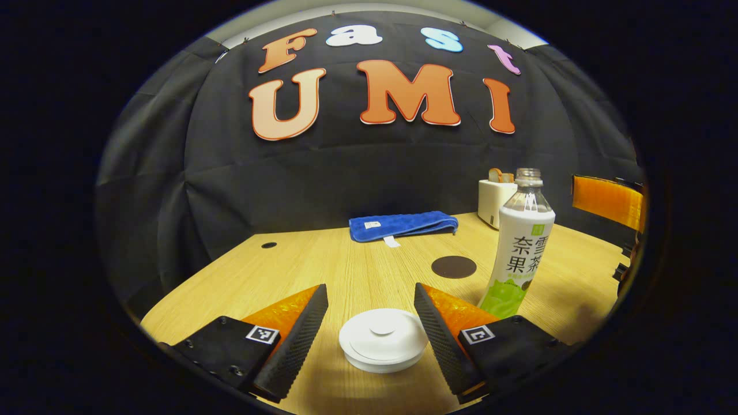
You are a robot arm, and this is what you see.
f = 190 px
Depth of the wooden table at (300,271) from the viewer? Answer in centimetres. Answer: about 39.9 centimetres
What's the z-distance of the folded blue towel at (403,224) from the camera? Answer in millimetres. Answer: about 601 millimetres
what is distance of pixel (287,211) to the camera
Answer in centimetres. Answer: about 67.2 centimetres
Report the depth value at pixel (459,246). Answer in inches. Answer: about 17.2 inches
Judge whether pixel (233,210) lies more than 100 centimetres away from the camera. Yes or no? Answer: no
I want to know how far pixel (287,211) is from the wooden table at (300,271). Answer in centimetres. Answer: about 35.1 centimetres
